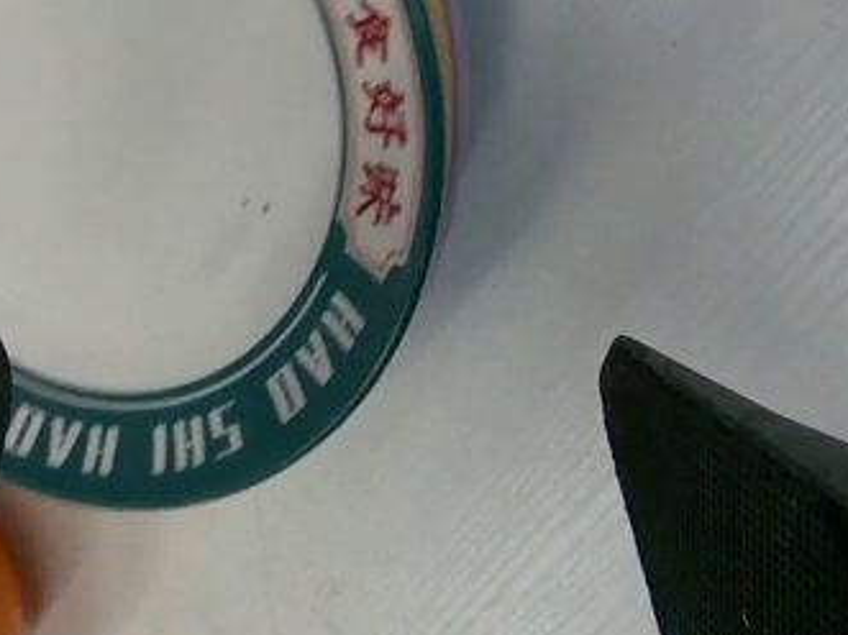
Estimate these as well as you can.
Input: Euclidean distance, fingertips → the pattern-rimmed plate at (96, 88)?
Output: 5 inches.
